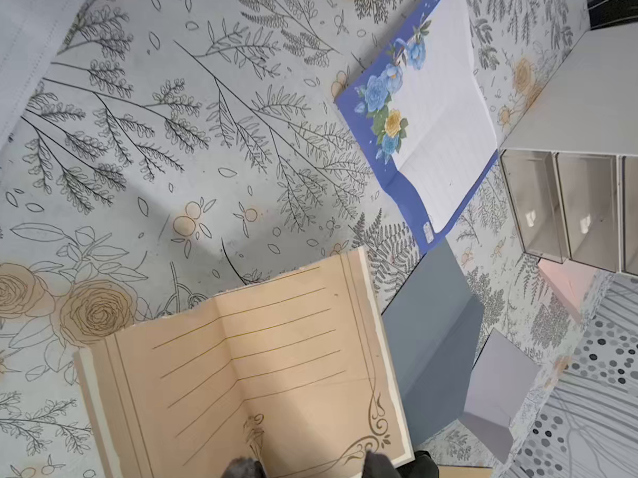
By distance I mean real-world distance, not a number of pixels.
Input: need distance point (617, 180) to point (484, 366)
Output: Approximately 10.4 in.
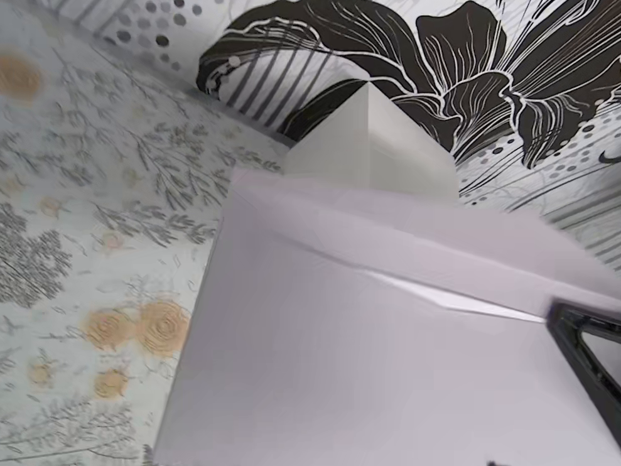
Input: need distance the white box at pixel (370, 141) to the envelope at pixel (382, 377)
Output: Approximately 10.5 in.
